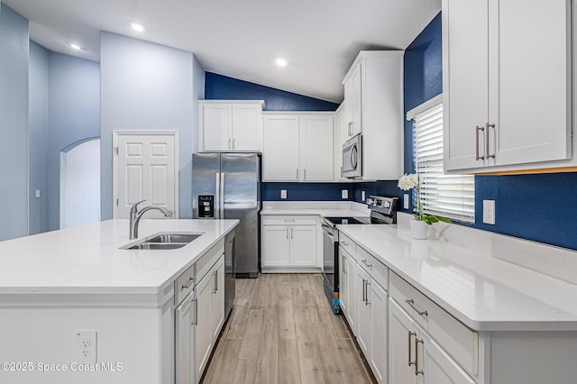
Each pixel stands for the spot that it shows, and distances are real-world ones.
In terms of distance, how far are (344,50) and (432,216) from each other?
81.8 inches

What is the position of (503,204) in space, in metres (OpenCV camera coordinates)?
(1.12, 0.06, 1.70)

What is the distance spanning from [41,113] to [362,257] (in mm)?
6048

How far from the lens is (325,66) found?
3.93m

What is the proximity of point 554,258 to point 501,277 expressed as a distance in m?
0.22

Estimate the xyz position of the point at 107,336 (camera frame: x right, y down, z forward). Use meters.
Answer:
(-0.71, 0.57, 1.27)

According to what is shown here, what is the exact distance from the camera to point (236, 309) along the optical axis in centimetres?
338

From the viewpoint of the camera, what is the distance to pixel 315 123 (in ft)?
16.2

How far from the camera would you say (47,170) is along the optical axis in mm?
5727

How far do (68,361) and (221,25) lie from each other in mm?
3324

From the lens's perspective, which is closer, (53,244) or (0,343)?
(0,343)

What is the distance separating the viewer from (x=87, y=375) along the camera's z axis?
1268mm

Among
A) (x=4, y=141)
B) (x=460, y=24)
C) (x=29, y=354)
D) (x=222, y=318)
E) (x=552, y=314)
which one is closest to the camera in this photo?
(x=552, y=314)

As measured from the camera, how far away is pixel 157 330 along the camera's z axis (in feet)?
4.20

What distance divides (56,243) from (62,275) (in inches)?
33.8

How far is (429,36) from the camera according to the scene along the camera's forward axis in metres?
2.50

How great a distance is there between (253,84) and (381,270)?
415 centimetres

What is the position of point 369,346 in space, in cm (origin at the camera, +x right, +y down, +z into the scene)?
(52, 100, 210)

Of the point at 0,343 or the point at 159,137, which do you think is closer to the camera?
the point at 0,343

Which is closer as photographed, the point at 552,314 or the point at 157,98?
the point at 552,314

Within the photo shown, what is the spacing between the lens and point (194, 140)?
4664 mm

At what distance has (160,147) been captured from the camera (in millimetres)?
4562

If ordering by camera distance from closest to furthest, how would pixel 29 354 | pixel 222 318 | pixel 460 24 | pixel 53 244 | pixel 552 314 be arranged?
pixel 552 314, pixel 29 354, pixel 460 24, pixel 53 244, pixel 222 318
